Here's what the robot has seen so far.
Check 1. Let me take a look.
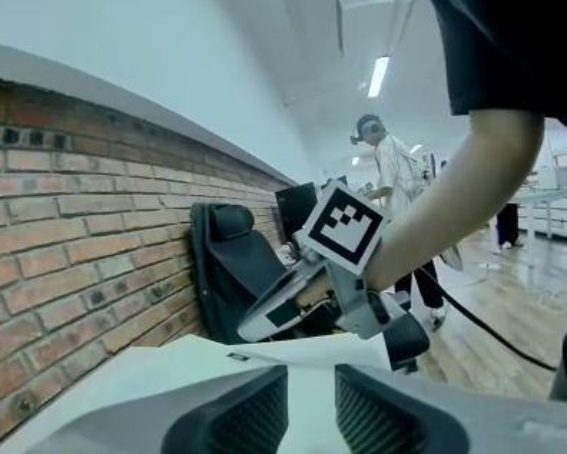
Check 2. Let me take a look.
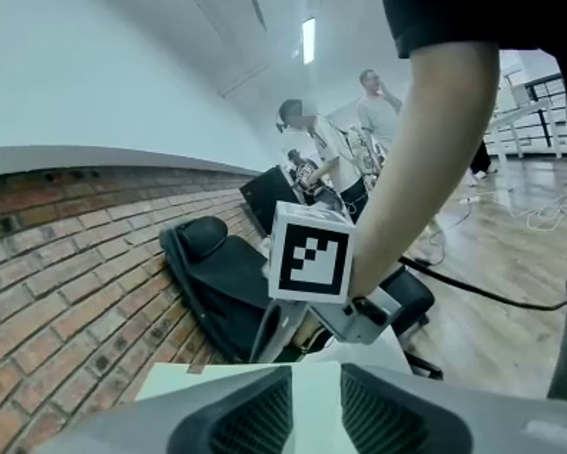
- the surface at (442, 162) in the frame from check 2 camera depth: 158mm
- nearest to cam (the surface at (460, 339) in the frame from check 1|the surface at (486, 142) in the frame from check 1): the surface at (486, 142) in the frame from check 1
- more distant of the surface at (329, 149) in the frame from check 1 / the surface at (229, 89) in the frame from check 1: the surface at (329, 149) in the frame from check 1
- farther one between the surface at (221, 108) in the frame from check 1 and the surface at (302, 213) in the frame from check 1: the surface at (302, 213) in the frame from check 1
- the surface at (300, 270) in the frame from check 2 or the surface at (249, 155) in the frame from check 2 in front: the surface at (300, 270) in the frame from check 2
